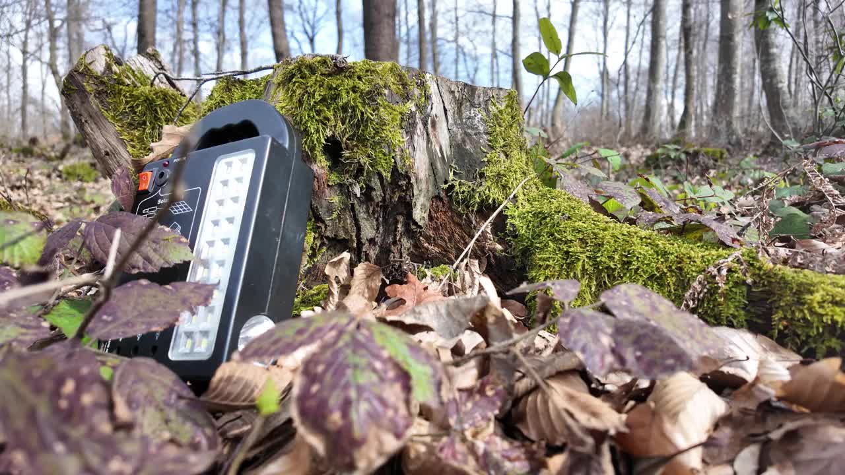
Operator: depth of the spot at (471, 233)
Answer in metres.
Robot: Around 0.485 metres.
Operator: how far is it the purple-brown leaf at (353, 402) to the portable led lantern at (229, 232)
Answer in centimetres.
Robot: It's about 19.6 centimetres.
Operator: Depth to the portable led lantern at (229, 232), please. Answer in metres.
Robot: The portable led lantern at (229, 232) sits about 0.351 metres away.
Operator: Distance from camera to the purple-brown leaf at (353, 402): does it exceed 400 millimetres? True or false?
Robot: False
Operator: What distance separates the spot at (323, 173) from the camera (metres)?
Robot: Looks like 0.459 metres.
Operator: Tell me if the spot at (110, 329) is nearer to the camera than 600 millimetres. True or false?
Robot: True
